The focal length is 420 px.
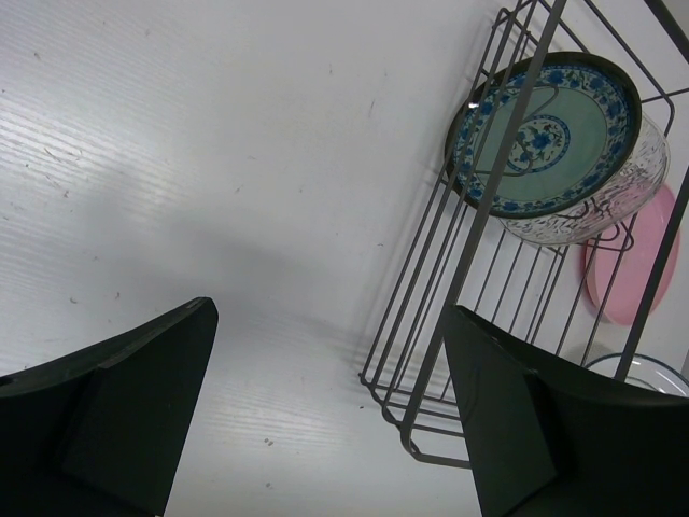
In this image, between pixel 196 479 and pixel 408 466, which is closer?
pixel 196 479

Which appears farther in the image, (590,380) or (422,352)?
(422,352)

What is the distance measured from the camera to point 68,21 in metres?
0.25

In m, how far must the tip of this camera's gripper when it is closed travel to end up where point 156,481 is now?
0.07

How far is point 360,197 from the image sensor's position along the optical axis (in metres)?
0.36

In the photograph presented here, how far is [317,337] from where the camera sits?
14.39 inches

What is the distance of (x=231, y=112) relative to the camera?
0.999 feet

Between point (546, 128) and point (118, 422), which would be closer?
point (118, 422)

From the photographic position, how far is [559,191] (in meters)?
0.33

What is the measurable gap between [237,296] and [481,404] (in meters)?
0.25

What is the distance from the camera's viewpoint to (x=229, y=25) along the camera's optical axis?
0.29m

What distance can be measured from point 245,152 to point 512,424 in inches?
10.83

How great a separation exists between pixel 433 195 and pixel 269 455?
10.67 inches

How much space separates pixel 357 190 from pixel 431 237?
0.09m

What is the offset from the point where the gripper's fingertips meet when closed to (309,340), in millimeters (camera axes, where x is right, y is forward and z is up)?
(-24, 213, -50)

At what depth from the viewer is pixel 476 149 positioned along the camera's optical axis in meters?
0.38

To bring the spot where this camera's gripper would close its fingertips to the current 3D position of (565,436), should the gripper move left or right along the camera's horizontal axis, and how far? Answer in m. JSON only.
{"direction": "right", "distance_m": 0.042}

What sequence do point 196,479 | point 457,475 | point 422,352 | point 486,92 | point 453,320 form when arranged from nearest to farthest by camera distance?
1. point 453,320
2. point 196,479
3. point 486,92
4. point 422,352
5. point 457,475

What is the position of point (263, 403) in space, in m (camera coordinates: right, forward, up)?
(-0.068, 0.351, -0.117)

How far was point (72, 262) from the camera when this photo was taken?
27.1cm

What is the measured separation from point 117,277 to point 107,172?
0.07m

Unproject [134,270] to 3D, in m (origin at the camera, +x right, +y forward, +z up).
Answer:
(-0.144, 0.289, -0.006)

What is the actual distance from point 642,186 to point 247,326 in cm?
33.9

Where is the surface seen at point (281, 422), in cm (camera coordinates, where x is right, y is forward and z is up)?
(-5.4, 36.2, -13.8)

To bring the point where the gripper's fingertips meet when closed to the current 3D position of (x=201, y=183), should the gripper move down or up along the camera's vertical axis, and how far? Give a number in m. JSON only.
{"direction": "up", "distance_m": 0.073}

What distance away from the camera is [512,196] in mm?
349

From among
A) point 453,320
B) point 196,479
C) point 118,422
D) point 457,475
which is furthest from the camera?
point 457,475
